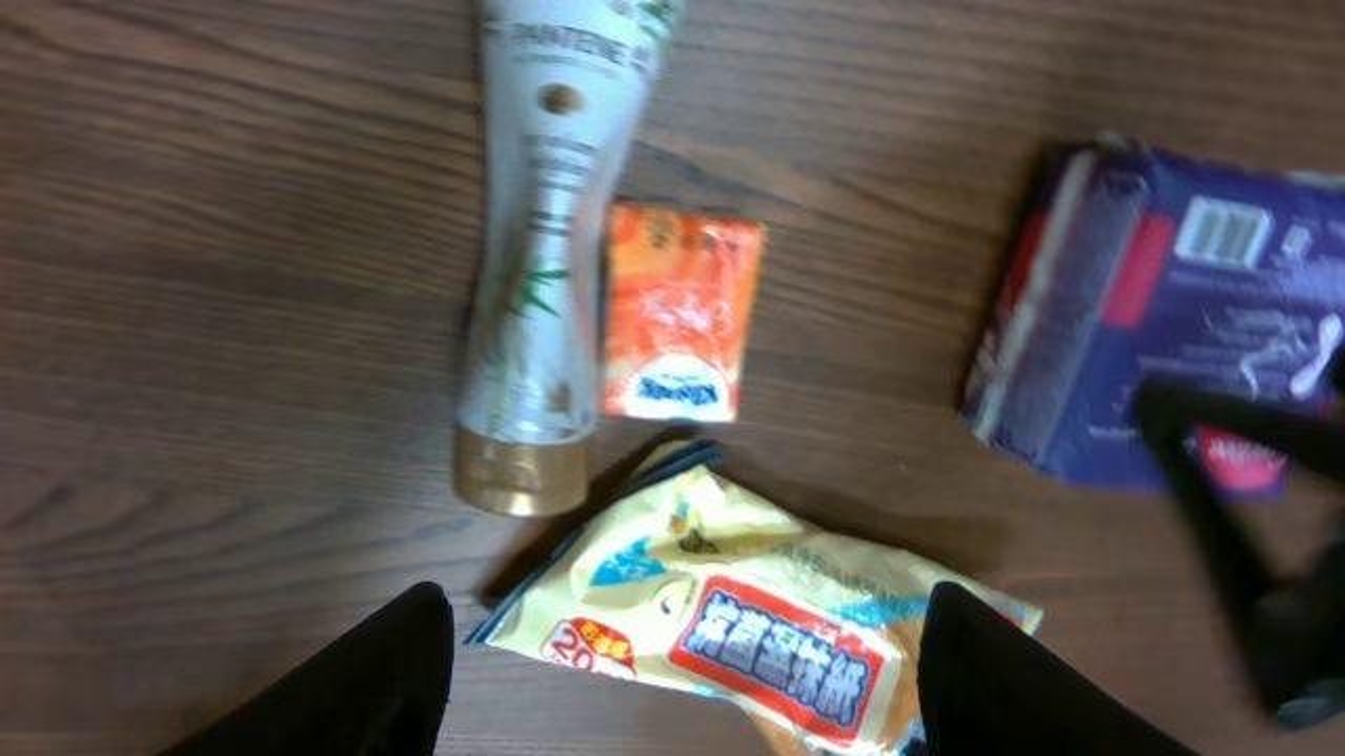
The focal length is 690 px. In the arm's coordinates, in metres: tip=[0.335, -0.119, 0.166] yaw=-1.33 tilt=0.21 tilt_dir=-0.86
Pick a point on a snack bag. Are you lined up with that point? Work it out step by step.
Snack bag: pixel (684, 259)
Where the gripper would land: (595, 338)
Offset right in the image ≈ 0.031 m
Offset up in the image ≈ 0.022 m
Image right, in the arm's axes = (cos(yaw), sin(yaw)) = (cos(-1.33), sin(-1.33)) = (0.238, -0.971)
Image up, in the arm's axes = (-sin(yaw), cos(yaw)) = (0.971, 0.238)
Move = offset right · image right + offset up · image up = 0.031 · (0.238, -0.971) + 0.022 · (0.971, 0.238) = (0.029, -0.025) m
New position = tip + move = (0.335, -0.119) + (0.029, -0.025) = (0.364, -0.144) m
Distance to move = √(0.029² + (-0.025)²) = 0.038 m
Lined up (within 0.02 m)? 0.038 ≥ 0.02, so no
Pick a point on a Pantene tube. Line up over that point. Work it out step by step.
Pantene tube: pixel (572, 51)
Where the gripper would land: (595, 338)
Offset right in the image ≈ -0.004 m
Offset up in the image ≈ 0.083 m
Image right, in the arm's axes = (cos(yaw), sin(yaw)) = (cos(-1.33), sin(-1.33)) = (0.238, -0.971)
Image up, in the arm's axes = (-sin(yaw), cos(yaw)) = (0.971, 0.238)
Move = offset right · image right + offset up · image up = -0.004 · (0.238, -0.971) + 0.083 · (0.971, 0.238) = (0.080, 0.024) m
New position = tip + move = (0.335, -0.119) + (0.080, 0.024) = (0.415, -0.095) m
Distance to move = √(0.080² + 0.024²) = 0.084 m
Lined up already (within 0.02 m)? 0.084 ≥ 0.02, so no
